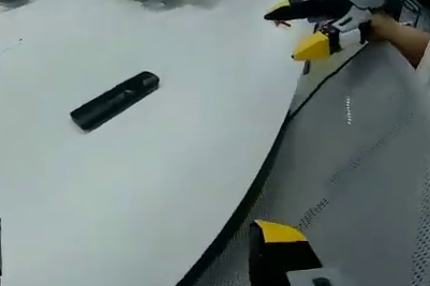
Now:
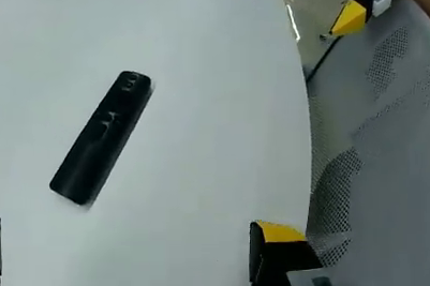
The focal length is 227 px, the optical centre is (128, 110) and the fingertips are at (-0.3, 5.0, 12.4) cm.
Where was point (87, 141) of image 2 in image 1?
[104, 98]
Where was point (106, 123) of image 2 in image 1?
[121, 94]
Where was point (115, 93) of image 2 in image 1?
[134, 80]
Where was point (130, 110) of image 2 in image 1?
[138, 92]
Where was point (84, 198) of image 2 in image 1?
[88, 126]
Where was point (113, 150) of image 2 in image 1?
[118, 108]
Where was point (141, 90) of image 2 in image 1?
[151, 84]
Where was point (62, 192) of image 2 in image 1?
[76, 120]
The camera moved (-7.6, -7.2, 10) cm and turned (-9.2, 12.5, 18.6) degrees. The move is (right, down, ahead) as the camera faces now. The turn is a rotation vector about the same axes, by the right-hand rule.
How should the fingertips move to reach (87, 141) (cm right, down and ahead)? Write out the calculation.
In image 1: (104, 98)
Lens distortion: small
Corrected for the turn = (104, 98) rotated by (9.2, -12.5, -18.6) degrees = (43, 77)
Shift in y = 77 - 141 = -64 px
Pixels from centre = 77 - 110 = -33 px
Depth = (focal length * move down - pixels from centre * move ahead) / shift = (227 * (-7.2) - (-33) * 10) / (-64) = (-1634.4 - (-330)) / (-64) = -1304.4 / (-64) = 20.4 cm
Right of the camera = (x - centre x) * depth / focal length = (87 - 128) * 20.4 / 227 = -3.7 cm
Down from the camera = (y - centre y) * depth / focal length = (141 - 110) * 20.4 / 227 = 2.8 cm
Offset = (right, down, depth) - fingertips = (-3.7, 2.8, 20.4) - (-0.3, 5.0, 12.4) = (-3.4, -2.2, 8.0) cm
Between the fingers? no
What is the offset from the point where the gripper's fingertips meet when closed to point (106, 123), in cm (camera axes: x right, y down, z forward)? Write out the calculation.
In image 1: (121, 94)
Lens distortion: small
Corrected for the turn = (121, 94) rotated by (9.2, -12.5, -18.6) degrees = (59, 68)
Shift in y = 68 - 123 = -55 px
Pixels from centre = 68 - 110 = -42 px
Depth = (focal length * move down - pixels from centre * move ahead) / shift = (227 * (-7.2) - (-42) * 10) / (-55) = (-1634.4 - (-420)) / (-55) = -1214.4 / (-55) = 22.1 cm
Right of the camera = (x - centre x) * depth / focal length = (106 - 128) * 22.1 / 227 = -2.1 cm
Down from the camera = (y - centre y) * depth / focal length = (123 - 110) * 22.1 / 227 = 1.3 cm
Offset = (right, down, depth) - fingertips = (-2.1, 1.3, 22.1) - (-0.3, 5.0, 12.4) = (-1.8, -3.7, 9.7) cm
Between the fingers? no
